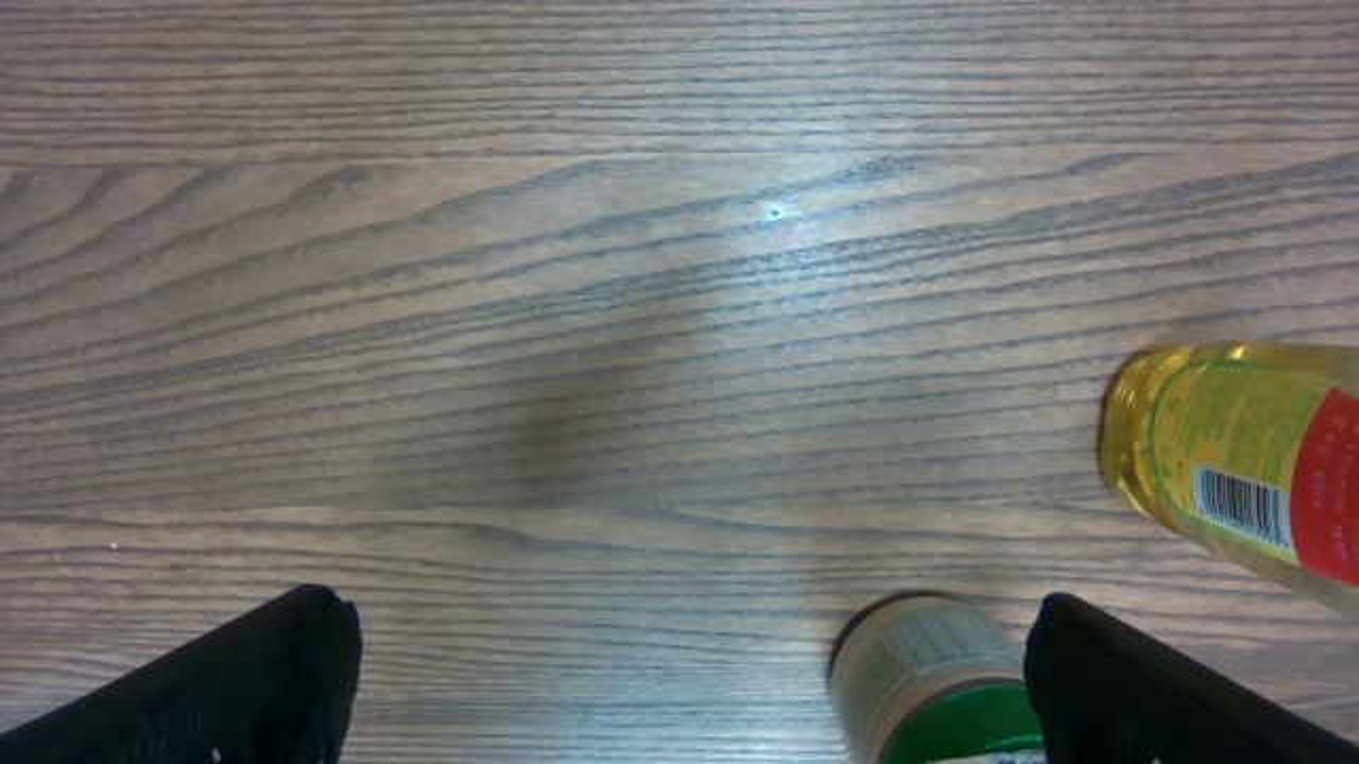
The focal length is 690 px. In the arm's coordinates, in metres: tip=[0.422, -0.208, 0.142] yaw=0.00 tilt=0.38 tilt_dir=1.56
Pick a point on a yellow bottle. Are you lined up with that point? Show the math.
Yellow bottle: at (1228, 438)
Going straight down, the gripper lands at: (675, 447)
Offset right in the image ~ 0.149 m
Offset up in the image ~ 0.014 m
Image right, in the arm's axes = (cos(yaw), sin(yaw)) = (cos(0.00), sin(0.00)) = (1.000, 0.000)
Image up, in the arm's axes = (-sin(yaw), cos(yaw)) = (0.000, 1.000)
Move = offset right * image right + offset up * image up = 0.149 * (1.000, 0.000) + 0.014 * (0.000, 1.000) = (0.149, 0.014) m
Goal = tip + move = (0.422, -0.208) + (0.149, 0.014) = (0.571, -0.194) m
Distance to move = sqrt(0.149**2 + 0.014**2) = 0.150 m
Lined up (within 0.02 m)? 0.150 >= 0.02, so no
